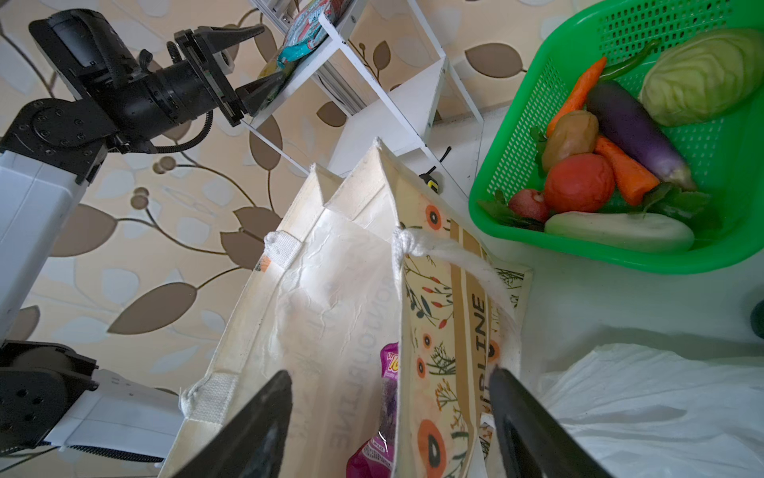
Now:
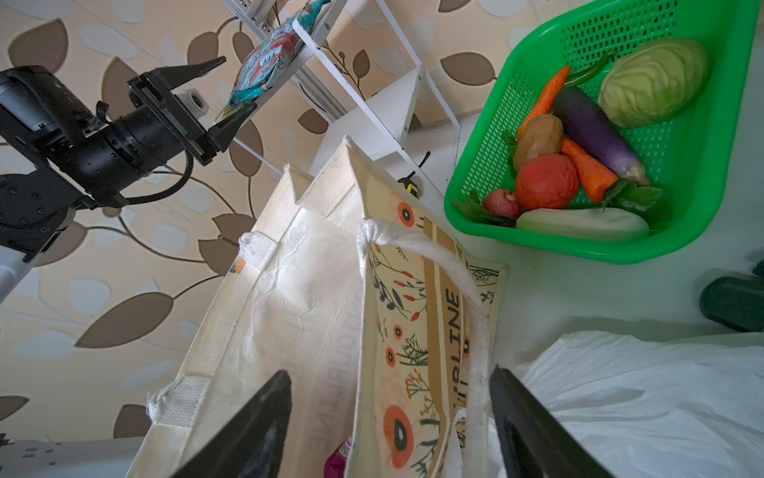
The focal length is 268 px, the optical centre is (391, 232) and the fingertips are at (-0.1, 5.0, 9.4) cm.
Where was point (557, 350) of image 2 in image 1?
[589, 362]
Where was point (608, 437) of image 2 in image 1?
[642, 456]
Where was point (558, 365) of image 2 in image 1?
[590, 378]
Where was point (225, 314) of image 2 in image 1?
[251, 311]
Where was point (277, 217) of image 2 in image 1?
[303, 216]
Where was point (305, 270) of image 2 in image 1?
[328, 269]
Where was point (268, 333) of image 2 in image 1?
[292, 331]
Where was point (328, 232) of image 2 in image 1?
[352, 233]
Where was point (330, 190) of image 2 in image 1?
[359, 193]
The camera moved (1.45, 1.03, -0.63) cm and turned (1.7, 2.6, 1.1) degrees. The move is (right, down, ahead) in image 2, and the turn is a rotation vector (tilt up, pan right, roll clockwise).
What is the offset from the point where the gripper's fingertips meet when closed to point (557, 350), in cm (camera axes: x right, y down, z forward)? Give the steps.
Same point in image 1: (589, 362)
Lens distortion: small
With the camera's turn undone = (589, 362) rotated by (-1.7, -2.6, -1.1) degrees = (576, 364)
Disparity in x = 576 - 557 = 19 px
Pixels from centre = 576 - 391 = 185 px
Depth = (focal length * move right - pixels from centre * move ahead) / disparity = (268 * 1.45 - 185 * (-0.63)) / 19 = (388.6 - (-116.55)) / 19 = 505.15 / 19 = 26.6 cm
Right of the camera ~ 16.4 cm
Down from the camera ~ 11.0 cm
Offset = (right, down, depth) - fingertips = (16.4, 11.0, 26.6) - (-0.1, 5.0, 9.4) = (16.5, 6.0, 17.2) cm
Would closing now pinch that exact spot? no
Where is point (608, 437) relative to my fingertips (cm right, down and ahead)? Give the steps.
Same point in image 1: (642, 456)
Lens distortion: small
With the camera's turn undone = (642, 456) rotated by (-1.7, -2.6, -1.1) degrees = (630, 456)
Disparity in x = 630 - 608 = 22 px
Pixels from centre = 630 - 391 = 239 px
Depth = (focal length * move right - pixels from centre * move ahead) / disparity = (268 * 1.45 - 239 * (-0.63)) / 22 = (388.6 - (-150.57)) / 22 = 539.17 / 22 = 24.5 cm
Right of the camera ~ 19.8 cm
Down from the camera ~ 17.7 cm
Offset = (right, down, depth) - fingertips = (19.8, 17.7, 24.5) - (-0.1, 5.0, 9.4) = (19.9, 12.7, 15.1) cm
Would closing now pinch that exact spot? no
